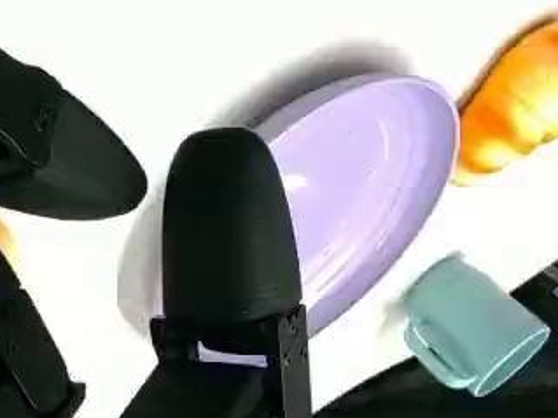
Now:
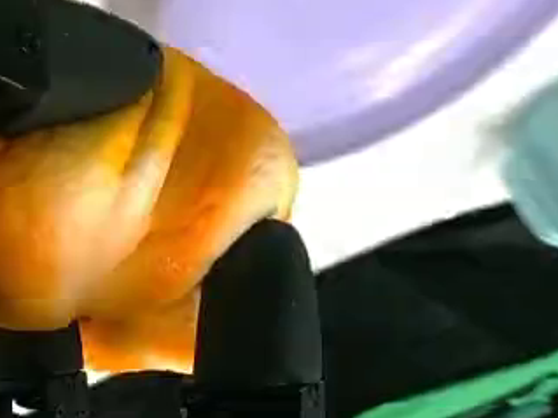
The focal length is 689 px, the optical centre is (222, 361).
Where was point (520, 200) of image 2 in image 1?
[422, 355]
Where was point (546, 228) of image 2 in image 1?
[446, 375]
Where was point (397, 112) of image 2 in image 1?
[318, 314]
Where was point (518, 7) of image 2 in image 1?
[385, 236]
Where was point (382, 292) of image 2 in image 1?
out of view
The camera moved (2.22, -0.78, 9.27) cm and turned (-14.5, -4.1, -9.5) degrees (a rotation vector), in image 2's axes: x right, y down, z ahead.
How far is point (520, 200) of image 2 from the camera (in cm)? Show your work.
Match in image 1: (422, 355)
Lens distortion: small
Corrected for the turn = (422, 355) rotated by (14.5, 4.1, 9.5) degrees = (497, 215)
Shift in x = 497 − 520 = -23 px
Pixels from centre = 497 − 222 = 275 px
Depth = (focal length × move right − pixels from centre × move ahead) ÷ shift = (689 × 2.22 − 275 × 9.27) ÷ (-23) = (1529.58 − 2549.25) ÷ (-23) = -1019.67 ÷ (-23) = 44.3 cm
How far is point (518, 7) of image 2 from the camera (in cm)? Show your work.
Match in image 1: (385, 236)
Lens distortion: too large to triangulate
Depth by eye ≈ 28.8 cm
